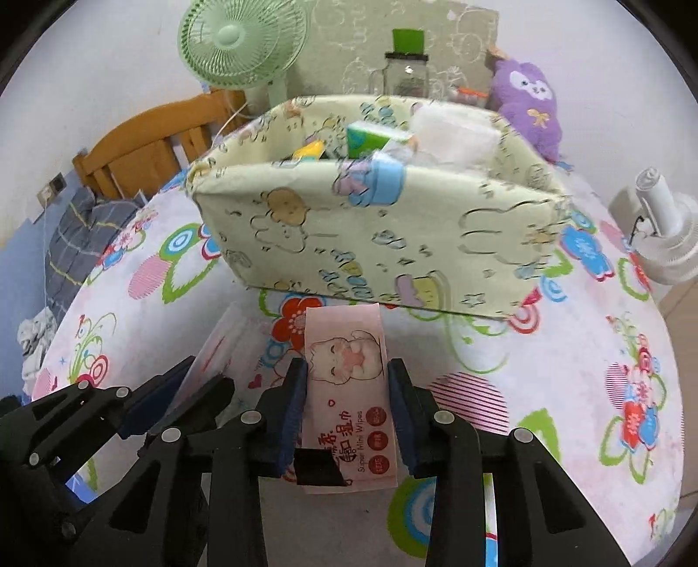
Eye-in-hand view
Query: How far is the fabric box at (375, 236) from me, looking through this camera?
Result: 122 millimetres
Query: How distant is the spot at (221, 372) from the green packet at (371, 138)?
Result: 182 millimetres
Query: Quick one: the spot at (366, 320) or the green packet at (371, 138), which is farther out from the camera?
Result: the green packet at (371, 138)
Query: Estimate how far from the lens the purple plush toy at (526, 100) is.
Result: 286 millimetres
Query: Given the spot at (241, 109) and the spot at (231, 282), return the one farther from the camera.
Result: the spot at (241, 109)
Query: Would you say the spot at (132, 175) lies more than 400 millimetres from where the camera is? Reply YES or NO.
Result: YES
